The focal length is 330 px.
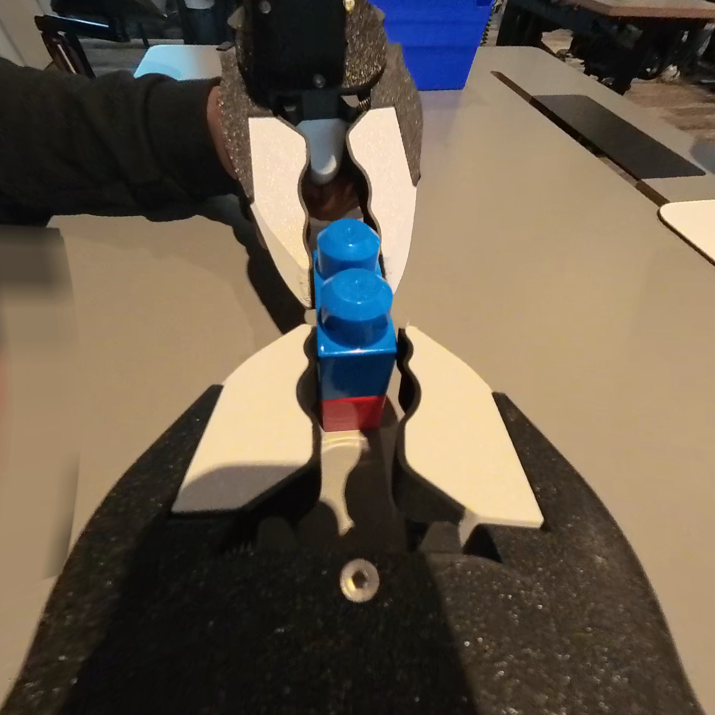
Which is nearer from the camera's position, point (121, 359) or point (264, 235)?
point (264, 235)

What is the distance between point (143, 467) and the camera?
0.069 meters

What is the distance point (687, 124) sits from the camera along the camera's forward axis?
2.585 meters

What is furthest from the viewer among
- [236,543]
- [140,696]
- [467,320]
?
[467,320]

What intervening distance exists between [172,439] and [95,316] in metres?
0.207

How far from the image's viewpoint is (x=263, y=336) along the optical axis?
8.72 inches

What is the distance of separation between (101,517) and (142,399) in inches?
6.02

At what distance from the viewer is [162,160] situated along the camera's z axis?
0.843 feet

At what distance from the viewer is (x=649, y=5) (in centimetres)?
157.7

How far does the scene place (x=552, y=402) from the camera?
0.203 meters

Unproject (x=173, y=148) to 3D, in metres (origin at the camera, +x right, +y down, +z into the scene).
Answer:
(-0.142, -0.162, 0.249)

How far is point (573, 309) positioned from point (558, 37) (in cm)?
493.4

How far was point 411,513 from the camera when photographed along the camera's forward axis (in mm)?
76

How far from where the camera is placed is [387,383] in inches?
5.75

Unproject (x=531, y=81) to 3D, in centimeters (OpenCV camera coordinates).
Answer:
(29.7, -47.1, 54.8)

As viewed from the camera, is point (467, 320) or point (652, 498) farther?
point (467, 320)

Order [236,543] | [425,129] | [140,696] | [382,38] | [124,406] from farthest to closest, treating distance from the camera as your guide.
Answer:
[425,129] > [124,406] > [382,38] > [236,543] > [140,696]

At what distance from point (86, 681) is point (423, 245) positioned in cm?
29.5

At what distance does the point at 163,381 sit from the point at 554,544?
0.207 m

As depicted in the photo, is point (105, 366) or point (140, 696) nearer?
point (140, 696)

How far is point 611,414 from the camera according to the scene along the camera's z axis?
0.200 meters

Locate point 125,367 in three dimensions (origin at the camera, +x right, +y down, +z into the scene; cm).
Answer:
(-14.3, 0.6, 20.2)

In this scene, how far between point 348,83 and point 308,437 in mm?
170
